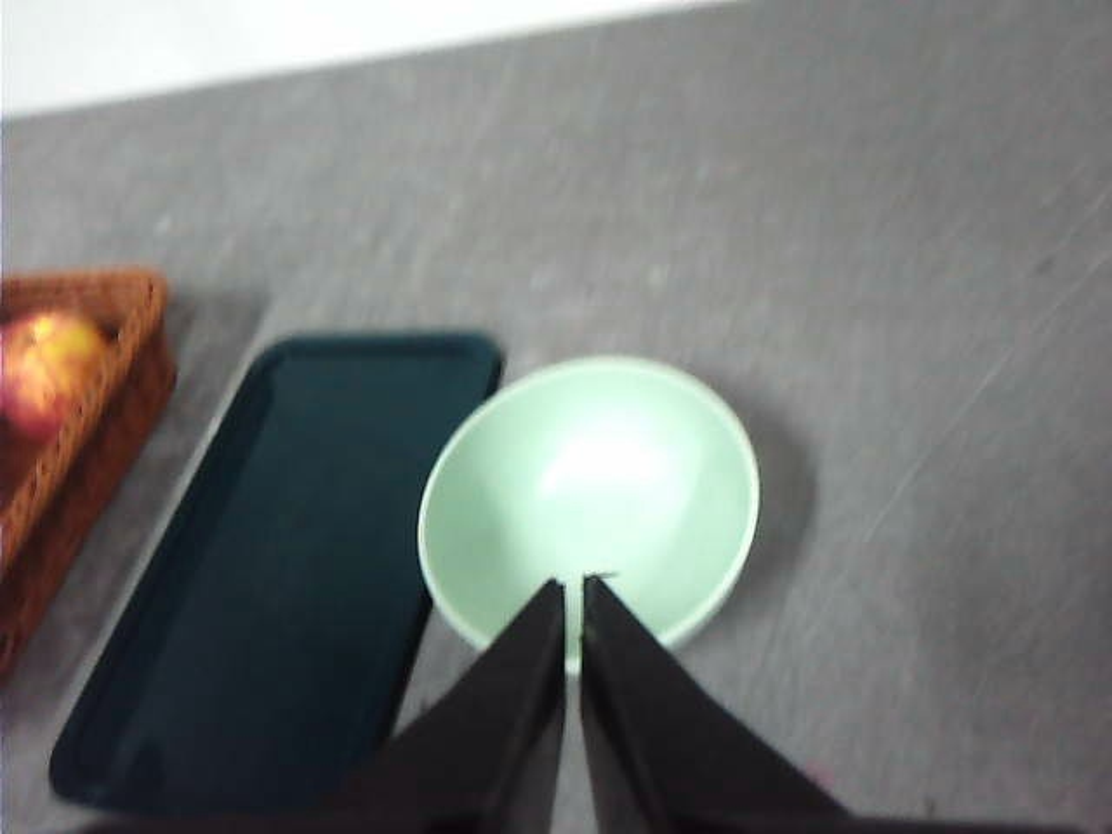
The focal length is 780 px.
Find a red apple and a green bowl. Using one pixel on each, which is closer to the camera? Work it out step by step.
Red apple: at (52, 348), depth ~ 42.8 cm
Green bowl: at (608, 464), depth ~ 37.0 cm
Compare the depths: 37.0 < 42.8
Closer: green bowl
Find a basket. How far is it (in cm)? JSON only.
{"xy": [63, 478], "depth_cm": 40.6}
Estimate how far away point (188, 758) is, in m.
0.35
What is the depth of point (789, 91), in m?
0.49
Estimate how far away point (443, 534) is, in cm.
32.8
